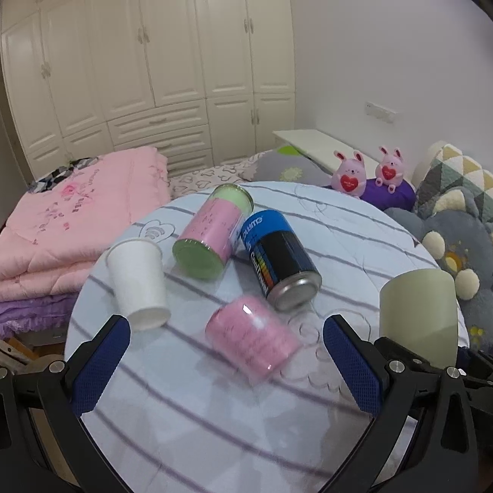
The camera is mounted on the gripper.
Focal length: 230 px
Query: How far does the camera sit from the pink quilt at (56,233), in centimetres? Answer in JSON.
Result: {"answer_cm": 67.1}
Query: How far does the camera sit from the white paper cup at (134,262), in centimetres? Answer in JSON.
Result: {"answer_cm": 23.8}
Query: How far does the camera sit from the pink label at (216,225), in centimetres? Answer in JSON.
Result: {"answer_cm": 27.3}
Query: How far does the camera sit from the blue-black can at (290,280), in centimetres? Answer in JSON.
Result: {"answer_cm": 21.6}
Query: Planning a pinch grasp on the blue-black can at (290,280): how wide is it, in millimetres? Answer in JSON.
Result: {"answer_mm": 59}
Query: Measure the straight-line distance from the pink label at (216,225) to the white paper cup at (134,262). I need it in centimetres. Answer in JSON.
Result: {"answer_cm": 10.3}
